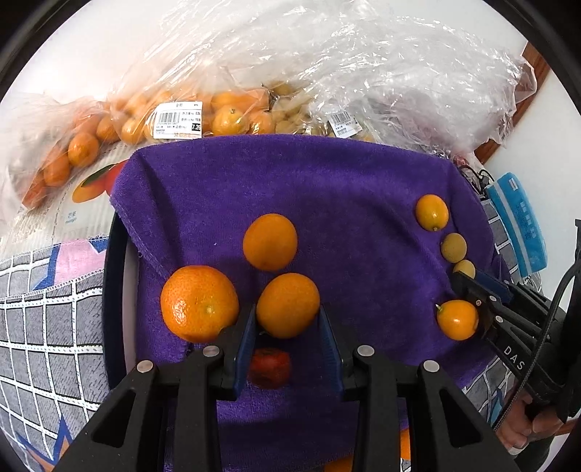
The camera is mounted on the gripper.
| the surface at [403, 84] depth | 14.4 centimeters |
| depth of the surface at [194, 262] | 13.3 centimeters |
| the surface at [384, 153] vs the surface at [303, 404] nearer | the surface at [303, 404] |
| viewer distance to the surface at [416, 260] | 16.5 centimeters |
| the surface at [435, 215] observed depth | 16.3 centimeters |
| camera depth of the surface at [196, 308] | 9.4 centimeters |
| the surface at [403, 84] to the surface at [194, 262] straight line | 23.4 centimeters |
